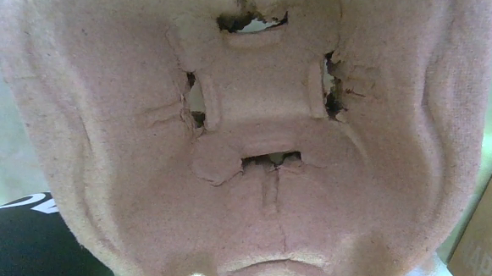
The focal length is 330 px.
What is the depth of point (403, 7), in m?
0.077
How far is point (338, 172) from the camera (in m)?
0.116
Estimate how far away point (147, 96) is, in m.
0.095
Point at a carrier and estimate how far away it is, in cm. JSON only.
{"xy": [263, 109], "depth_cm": 11.9}
